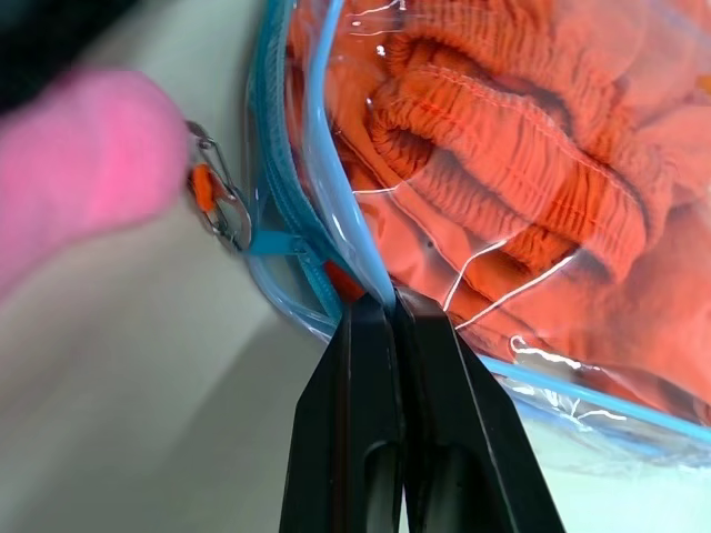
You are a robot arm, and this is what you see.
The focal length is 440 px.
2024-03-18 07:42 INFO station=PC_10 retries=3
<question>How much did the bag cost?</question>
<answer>Can't tell from the photo.</answer>
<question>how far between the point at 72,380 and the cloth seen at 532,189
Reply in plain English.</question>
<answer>The distance is about 12.1 centimeters.</answer>
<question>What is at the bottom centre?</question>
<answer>It's a pair of black gripper jaws.</answer>
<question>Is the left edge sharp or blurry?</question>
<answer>Blurry.</answer>
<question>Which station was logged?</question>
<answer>The logged station is PC_10.</answer>
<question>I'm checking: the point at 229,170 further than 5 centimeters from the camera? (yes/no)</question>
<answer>Yes</answer>
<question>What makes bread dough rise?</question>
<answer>Yeast, usually.</answer>
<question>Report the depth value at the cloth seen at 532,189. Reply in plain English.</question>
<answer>Close to 11.7 centimeters.</answer>
